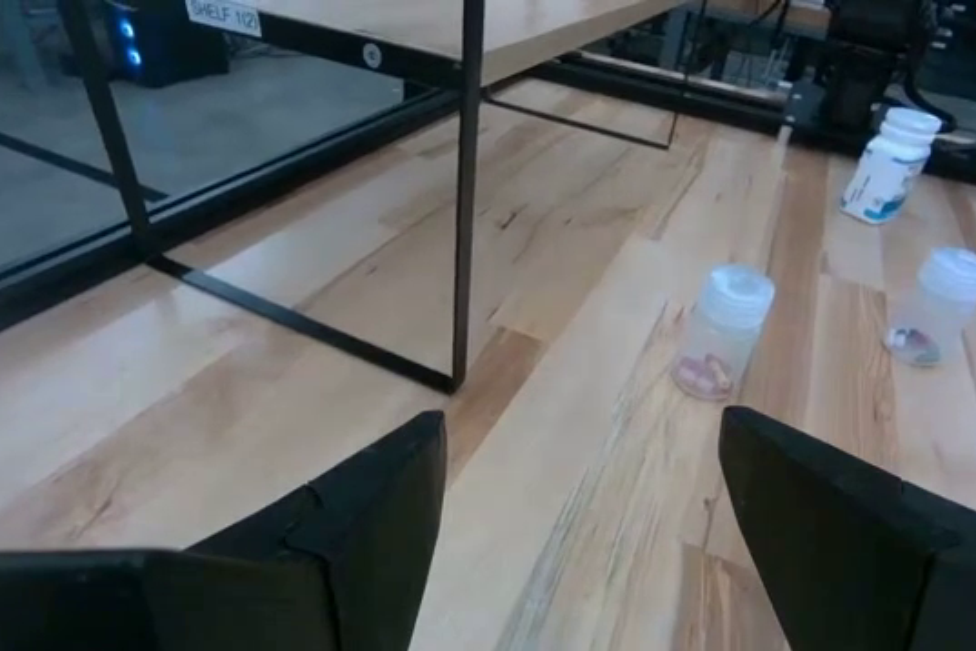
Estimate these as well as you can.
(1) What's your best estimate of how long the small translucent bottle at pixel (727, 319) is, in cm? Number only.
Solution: 6.8
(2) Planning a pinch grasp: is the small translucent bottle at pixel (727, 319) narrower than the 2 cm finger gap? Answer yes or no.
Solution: no
